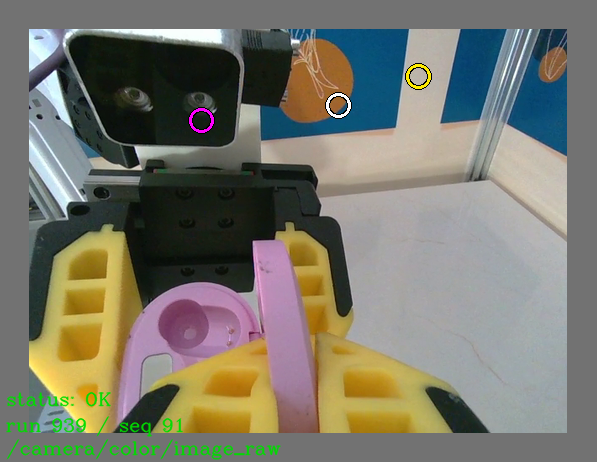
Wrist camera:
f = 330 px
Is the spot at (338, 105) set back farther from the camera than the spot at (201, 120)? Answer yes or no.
yes

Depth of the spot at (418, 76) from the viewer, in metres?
I'd say 0.687 m.

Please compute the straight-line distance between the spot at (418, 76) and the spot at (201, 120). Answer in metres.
I get 0.714 m.

